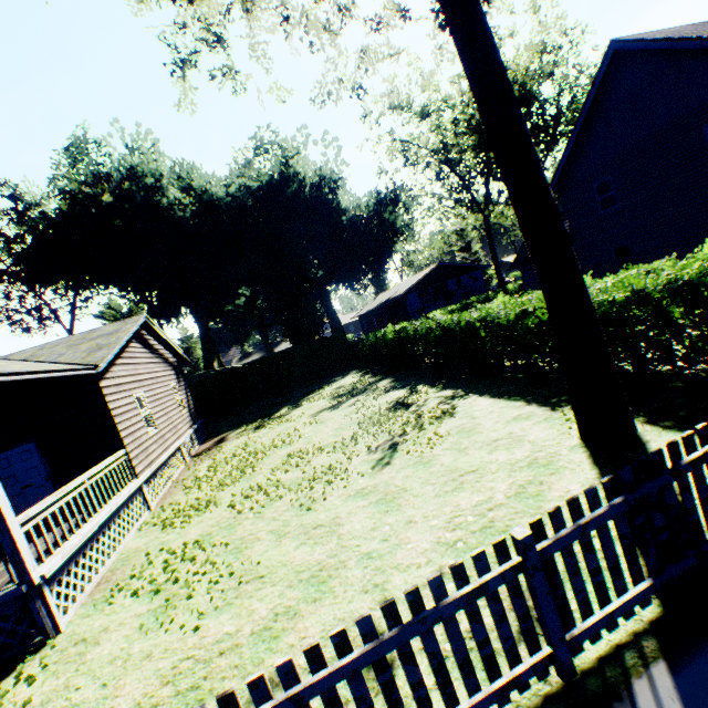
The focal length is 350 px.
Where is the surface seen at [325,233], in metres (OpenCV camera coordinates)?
(-2.87, -12.22, 36.03)

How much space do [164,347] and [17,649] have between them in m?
14.4

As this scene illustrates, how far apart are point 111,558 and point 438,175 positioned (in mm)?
38976

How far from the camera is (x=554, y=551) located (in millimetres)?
2830

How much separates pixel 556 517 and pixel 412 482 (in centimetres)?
419

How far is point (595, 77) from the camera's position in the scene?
1669 centimetres

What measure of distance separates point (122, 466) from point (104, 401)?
2.02 m

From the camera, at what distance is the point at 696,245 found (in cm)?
1584

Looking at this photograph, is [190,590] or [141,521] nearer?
[190,590]

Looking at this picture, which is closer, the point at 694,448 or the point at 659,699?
the point at 659,699

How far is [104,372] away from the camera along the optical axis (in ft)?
36.0

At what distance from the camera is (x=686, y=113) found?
576 inches

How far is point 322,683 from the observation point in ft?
7.79

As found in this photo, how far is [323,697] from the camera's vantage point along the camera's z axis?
242 cm

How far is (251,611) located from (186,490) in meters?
7.55

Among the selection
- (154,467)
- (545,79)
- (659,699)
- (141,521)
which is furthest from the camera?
(545,79)

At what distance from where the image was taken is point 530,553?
2.72 m

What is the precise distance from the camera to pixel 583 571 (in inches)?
147

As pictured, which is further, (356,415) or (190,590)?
(356,415)

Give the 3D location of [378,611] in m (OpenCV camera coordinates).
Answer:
(0.29, 3.02, 4.15)

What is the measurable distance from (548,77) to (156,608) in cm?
4881

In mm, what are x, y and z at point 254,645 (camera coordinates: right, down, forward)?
(-1201, 3535, 4293)

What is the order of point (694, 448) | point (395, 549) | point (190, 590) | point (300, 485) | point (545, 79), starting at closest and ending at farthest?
point (694, 448), point (395, 549), point (190, 590), point (300, 485), point (545, 79)
